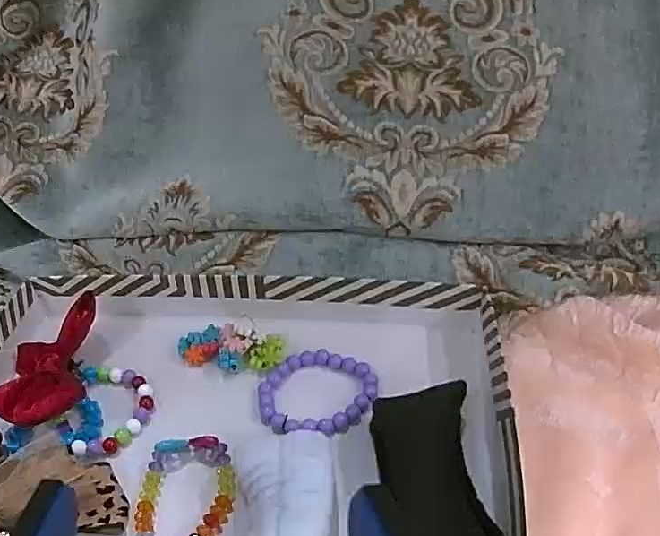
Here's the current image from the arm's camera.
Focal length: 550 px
**Question:** What's the camera's distance to the red bow at column 40, row 379 in cm?
**Answer:** About 28.7 centimetres

**Question:** Which has the larger distance to the camera, the spot at pixel column 472, row 370 or the spot at pixel column 121, row 165?
**Answer:** The spot at pixel column 121, row 165

**Question:** Roughly how far is the spot at pixel column 170, row 26 from the red bow at column 40, row 379 in the actual scene in cm?
**Answer:** About 27.2 centimetres

**Question:** Depth reading at the spot at pixel column 222, row 195 in cm?
**Answer:** About 39.9 centimetres

**Question:** Find the distance between the spot at pixel column 310, row 212 and the camera. Measure in cm.
**Answer:** About 39.3 centimetres

**Question:** I'm wondering how far the spot at pixel column 310, row 212 is from the spot at pixel column 222, row 195. Measure in cm.
**Answer:** About 6.6 centimetres

**Question:** how far away is the spot at pixel column 170, row 26 from the camera in this shot
Measure in cm.
**Answer:** About 37.6 centimetres

**Question:** How far is the spot at pixel column 121, row 165 away from the spot at pixel column 472, row 370 in cm?
**Answer:** About 30.4 centimetres

